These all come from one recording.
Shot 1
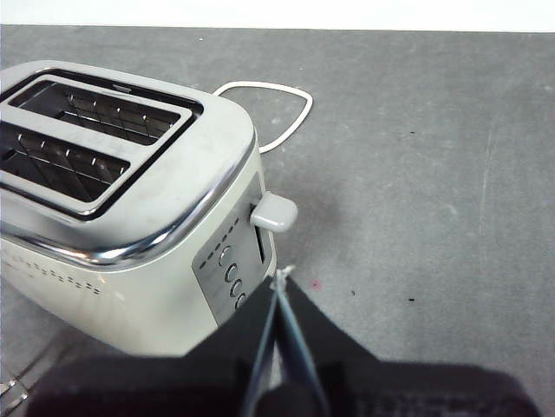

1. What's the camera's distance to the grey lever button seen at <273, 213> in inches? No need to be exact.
about 11 inches
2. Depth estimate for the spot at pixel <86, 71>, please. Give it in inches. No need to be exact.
about 12 inches
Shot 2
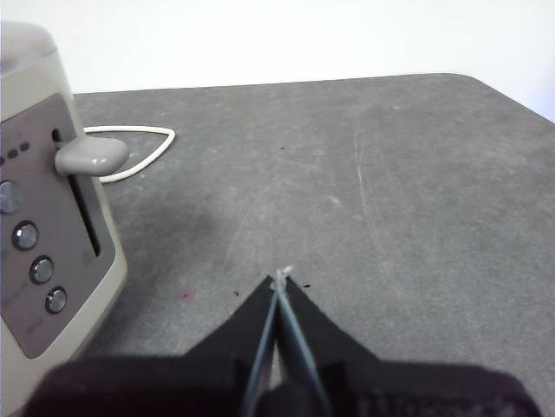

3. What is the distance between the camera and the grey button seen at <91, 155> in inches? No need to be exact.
about 8 inches
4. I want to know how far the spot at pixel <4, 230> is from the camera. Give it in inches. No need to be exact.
about 7 inches
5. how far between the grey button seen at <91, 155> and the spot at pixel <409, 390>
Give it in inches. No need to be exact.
about 7 inches
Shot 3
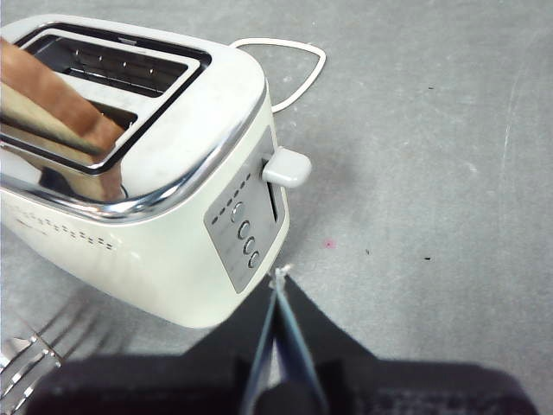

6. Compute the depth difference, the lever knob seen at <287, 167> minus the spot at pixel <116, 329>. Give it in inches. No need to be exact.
about -3 inches
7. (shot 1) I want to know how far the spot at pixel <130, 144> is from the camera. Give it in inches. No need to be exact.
about 10 inches
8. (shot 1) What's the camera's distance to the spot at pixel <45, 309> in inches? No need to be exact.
about 15 inches
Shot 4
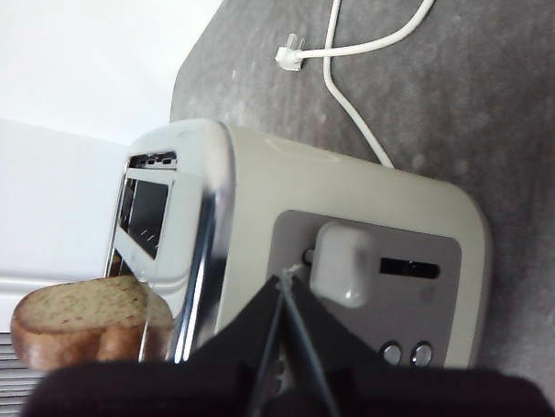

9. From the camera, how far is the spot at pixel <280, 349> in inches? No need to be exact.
about 5 inches
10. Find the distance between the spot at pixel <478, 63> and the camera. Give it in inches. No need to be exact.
about 11 inches
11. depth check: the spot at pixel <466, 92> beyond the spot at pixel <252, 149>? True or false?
true
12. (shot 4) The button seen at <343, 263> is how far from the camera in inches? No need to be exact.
about 6 inches
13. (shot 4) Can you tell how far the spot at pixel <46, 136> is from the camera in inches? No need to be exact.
about 53 inches
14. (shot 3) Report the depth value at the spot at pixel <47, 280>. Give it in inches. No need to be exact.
about 15 inches
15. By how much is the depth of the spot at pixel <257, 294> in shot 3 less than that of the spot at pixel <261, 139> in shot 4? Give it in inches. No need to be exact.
3 inches
